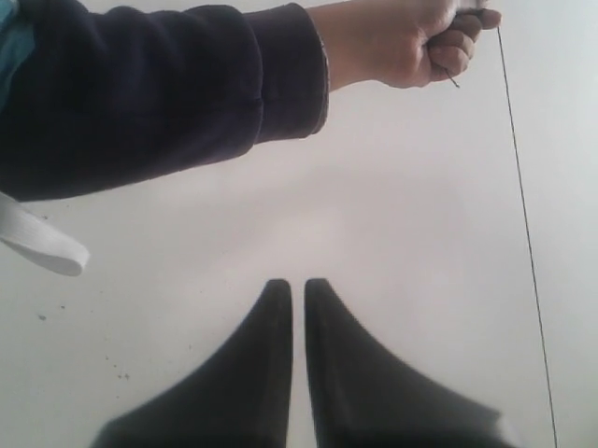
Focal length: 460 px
Q1. Before approaching the white strap at (25, 233), how far must I move horizontally and vertically to be lined up?
A: right 85 millimetres, then up 13 millimetres
B: left 85 millimetres, then up 13 millimetres
A1. B

Q2. how far is the dark sleeve at (125, 95) off the gripper centerline, left or right?
A: left 67 millimetres
B: right 67 millimetres
A2. A

Q3. What distance along the pointing axis separates the jaws from the dark sleeve at (125, 95)?
A: 164 millimetres
B: 78 millimetres
A3. B

Q4. if the hand moves 50 millimetres straight ahead, does it still fall short of the white strap at (25, 233)
A: No
B: Yes
A4. A

